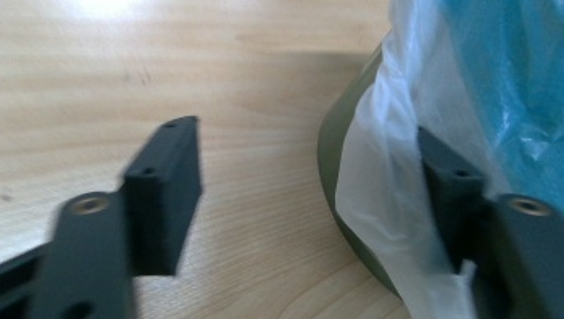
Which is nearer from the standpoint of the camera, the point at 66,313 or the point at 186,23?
the point at 66,313

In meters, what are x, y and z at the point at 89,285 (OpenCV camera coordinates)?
(-0.030, 0.020, 0.053)

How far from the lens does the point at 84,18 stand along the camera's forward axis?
184mm

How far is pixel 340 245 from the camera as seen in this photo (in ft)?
0.615

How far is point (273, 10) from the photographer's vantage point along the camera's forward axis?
0.271m

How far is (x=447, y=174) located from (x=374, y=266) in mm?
118

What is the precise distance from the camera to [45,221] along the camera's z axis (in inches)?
5.08

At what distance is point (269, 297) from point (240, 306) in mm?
14

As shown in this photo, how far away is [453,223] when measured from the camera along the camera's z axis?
8.1 cm

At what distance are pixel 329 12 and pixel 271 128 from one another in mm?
160

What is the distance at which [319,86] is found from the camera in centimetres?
24.8

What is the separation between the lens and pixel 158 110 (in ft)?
0.580

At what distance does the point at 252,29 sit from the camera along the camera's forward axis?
0.246 metres

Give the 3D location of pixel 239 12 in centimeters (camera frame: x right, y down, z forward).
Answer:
(-3.1, -10.6, 24.9)

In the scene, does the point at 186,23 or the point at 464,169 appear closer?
the point at 464,169

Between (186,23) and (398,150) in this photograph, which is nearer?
(398,150)

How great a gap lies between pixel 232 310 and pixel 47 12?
0.175 metres

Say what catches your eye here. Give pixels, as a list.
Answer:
- bag (387, 171)
- bin (339, 137)
